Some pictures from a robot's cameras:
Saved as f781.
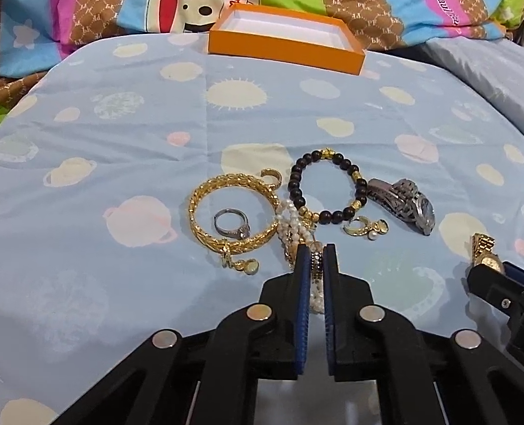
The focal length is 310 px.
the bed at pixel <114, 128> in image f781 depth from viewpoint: 0.24 meters
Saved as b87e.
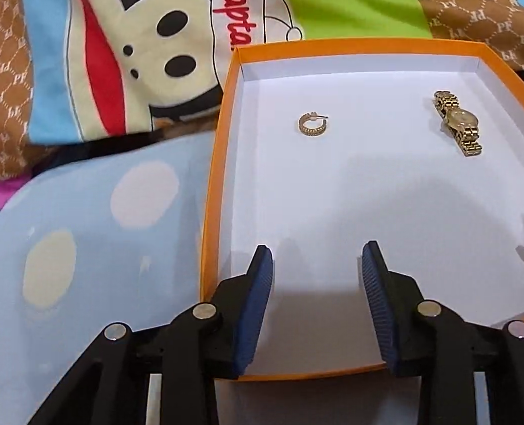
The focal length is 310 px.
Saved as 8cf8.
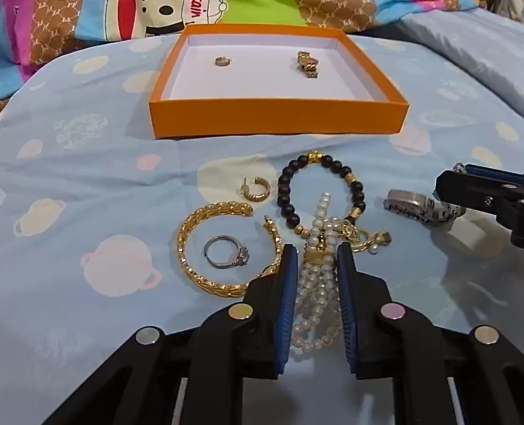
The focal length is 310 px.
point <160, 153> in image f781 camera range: 0.22 meters
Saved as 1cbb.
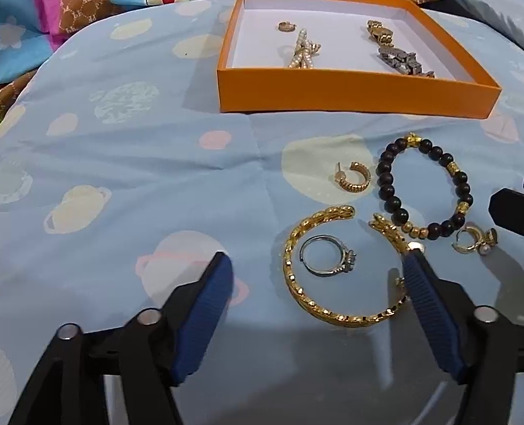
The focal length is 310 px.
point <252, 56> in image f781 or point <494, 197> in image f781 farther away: point <252, 56> in image f781
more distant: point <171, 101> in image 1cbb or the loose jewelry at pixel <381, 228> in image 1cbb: point <171, 101> in image 1cbb
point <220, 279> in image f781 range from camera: 0.16 meters
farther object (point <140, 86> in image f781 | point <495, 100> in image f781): point <495, 100> in image f781
